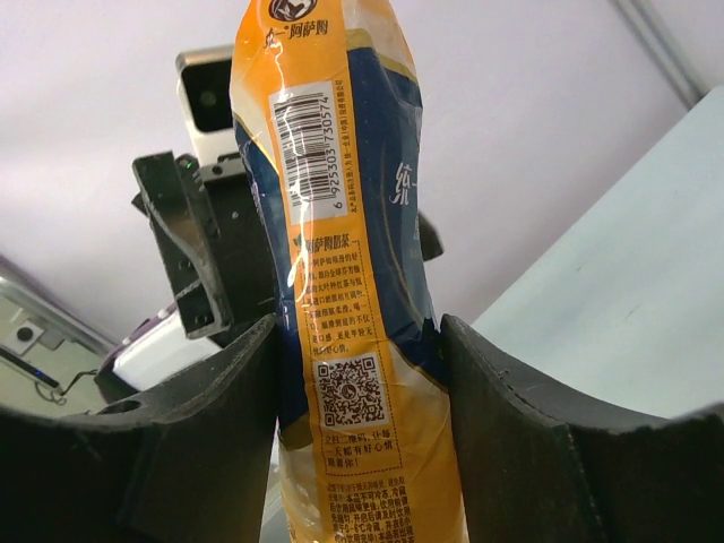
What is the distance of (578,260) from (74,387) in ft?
3.02

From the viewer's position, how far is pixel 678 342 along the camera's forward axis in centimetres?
47.7

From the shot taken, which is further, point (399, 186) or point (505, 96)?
point (505, 96)

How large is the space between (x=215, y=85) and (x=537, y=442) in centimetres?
26.0

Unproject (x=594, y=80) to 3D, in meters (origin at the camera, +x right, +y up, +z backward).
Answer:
(0.389, 0.331, -0.748)

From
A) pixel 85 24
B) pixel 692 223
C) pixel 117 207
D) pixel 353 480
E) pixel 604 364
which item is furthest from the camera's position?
pixel 117 207

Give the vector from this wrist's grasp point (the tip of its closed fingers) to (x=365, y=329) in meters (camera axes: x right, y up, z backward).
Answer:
(0.001, 0.003, 0.037)

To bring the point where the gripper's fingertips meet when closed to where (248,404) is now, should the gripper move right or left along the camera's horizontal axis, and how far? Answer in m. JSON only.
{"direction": "left", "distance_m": 0.026}

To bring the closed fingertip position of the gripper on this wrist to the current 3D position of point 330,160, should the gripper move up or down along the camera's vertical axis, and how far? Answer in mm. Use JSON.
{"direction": "up", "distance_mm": 47}

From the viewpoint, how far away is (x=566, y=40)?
0.72 metres

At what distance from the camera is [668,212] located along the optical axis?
61.5 cm

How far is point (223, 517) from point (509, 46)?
0.80 meters

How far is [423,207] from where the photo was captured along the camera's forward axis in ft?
2.60

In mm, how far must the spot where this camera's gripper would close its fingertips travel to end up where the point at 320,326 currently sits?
38

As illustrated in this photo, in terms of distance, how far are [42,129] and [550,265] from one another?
0.84 meters

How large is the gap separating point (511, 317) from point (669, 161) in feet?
1.12

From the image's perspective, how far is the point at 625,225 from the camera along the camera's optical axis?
2.184 ft

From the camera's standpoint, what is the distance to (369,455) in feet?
0.36

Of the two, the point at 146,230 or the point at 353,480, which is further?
the point at 146,230

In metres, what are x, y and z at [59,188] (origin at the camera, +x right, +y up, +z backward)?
(-0.498, 0.140, -0.708)

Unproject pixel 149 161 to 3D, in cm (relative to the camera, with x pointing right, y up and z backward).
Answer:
(-11.7, 6.1, -23.6)

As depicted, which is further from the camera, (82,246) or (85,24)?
(82,246)

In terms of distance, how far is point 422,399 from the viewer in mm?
113

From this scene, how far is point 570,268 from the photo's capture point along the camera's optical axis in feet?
2.29

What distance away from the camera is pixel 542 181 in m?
0.80

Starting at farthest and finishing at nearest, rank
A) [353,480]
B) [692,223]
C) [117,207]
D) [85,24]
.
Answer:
[117,207], [85,24], [692,223], [353,480]
